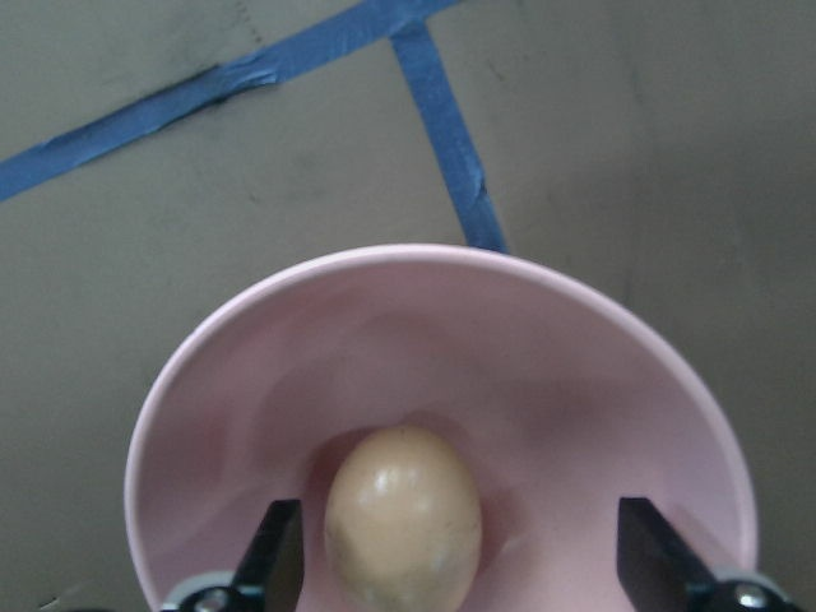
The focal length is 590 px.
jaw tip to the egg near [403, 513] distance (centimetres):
2
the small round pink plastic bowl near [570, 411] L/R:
right
